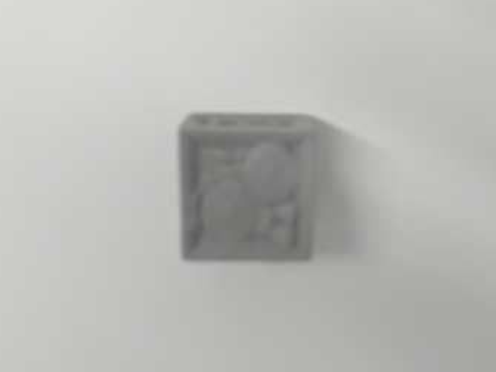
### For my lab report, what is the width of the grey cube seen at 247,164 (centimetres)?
5.2 cm

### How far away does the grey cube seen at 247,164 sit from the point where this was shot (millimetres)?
293 mm

